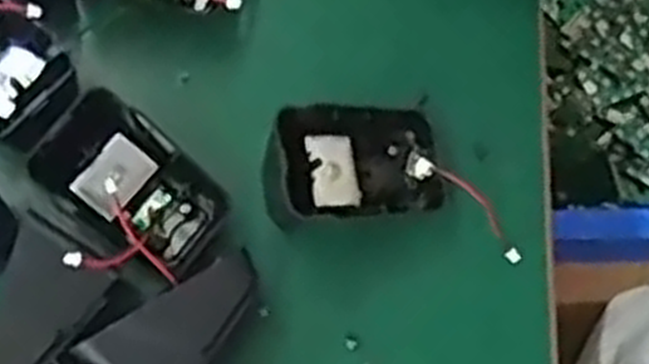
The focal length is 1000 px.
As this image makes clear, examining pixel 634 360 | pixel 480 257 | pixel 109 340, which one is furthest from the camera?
pixel 634 360

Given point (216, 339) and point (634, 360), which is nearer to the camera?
point (216, 339)

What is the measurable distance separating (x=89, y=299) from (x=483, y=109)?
175 mm

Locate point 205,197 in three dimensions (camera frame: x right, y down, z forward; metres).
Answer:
(-0.046, 0.006, 0.379)

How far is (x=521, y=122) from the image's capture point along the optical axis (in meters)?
0.409

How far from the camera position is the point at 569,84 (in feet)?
2.311

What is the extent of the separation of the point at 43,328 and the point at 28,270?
0.82 inches

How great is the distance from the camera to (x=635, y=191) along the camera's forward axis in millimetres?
676

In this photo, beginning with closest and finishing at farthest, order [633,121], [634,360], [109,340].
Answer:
[109,340]
[634,360]
[633,121]

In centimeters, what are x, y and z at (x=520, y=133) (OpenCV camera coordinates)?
(8.0, -2.0, 40.7)

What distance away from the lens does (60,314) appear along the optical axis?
34.9 cm

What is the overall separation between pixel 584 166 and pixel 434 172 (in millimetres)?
331

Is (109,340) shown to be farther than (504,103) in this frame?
No

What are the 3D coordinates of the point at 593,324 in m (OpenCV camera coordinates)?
(0.136, 0.072, 0.507)

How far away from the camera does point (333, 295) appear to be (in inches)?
15.05

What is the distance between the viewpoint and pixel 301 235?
1.272 ft

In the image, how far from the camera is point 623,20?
744 mm

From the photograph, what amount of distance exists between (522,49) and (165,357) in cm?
19.4

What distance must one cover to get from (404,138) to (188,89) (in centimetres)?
9.0

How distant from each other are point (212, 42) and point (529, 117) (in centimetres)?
13.4

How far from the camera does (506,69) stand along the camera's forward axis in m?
0.414

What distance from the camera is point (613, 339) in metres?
0.473

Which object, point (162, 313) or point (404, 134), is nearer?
point (162, 313)
